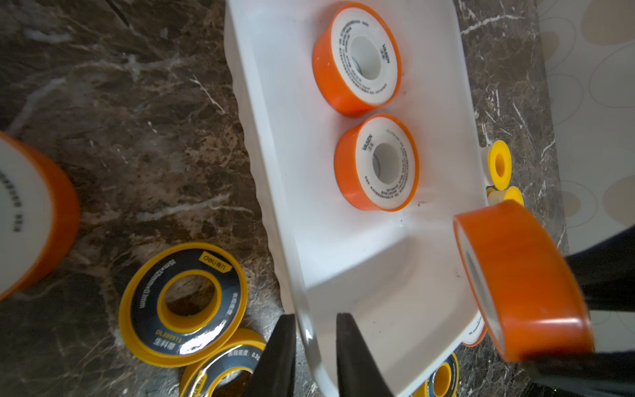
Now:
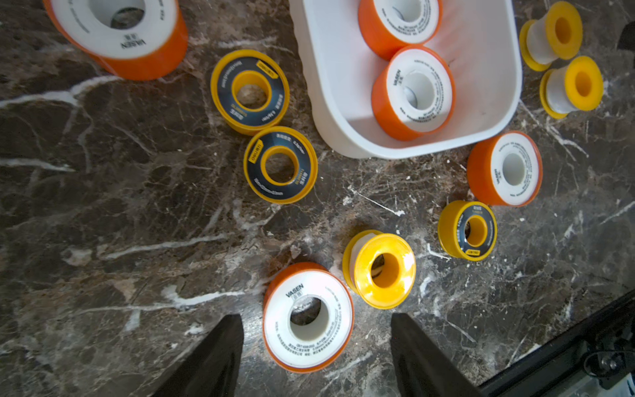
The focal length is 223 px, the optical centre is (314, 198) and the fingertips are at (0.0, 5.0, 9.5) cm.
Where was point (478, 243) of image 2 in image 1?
[444, 393]
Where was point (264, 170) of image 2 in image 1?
out of view
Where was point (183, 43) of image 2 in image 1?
[72, 227]
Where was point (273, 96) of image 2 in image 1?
[224, 298]
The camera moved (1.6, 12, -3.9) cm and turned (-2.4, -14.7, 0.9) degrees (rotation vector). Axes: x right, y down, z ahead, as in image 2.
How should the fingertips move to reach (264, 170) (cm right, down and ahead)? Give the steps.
Match in image 1: out of view, so can't triangulate
Estimated depth: about 16.9 cm
Right of the camera: about -3.9 cm
Down from the camera: about -2.0 cm
From the fingertips = (right, down, depth) - fingertips = (-3.9, -2.0, 16.9) - (0.0, 5.0, 9.5) = (-3.9, -7.0, 7.4) cm
Would the fingertips close on that exact spot? no
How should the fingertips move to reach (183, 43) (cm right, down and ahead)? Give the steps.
Match in image 1: (72, 227)
Lens distortion: small
Without the rotation = (72, 227) rotated by (2.4, 14.7, -0.9) degrees = (172, 215)
Disparity in y = 215 - 43 = 172 px
Pixels from centre = 215 - 198 = 17 px
Depth = (focal length * move down - pixels from centre * move ahead) / disparity = (223 * 12 - 17 * (-3.9)) / 172 = (2676 - (-66.3)) / 172 = 2742.3 / 172 = 15.9 cm
Right of the camera: about -9.3 cm
Down from the camera: about -10.3 cm
From the fingertips = (right, down, depth) - fingertips = (-9.3, -10.3, 15.9) - (0.0, 5.0, 9.5) = (-9.3, -15.3, 6.4) cm
Would the fingertips close on that exact spot? no
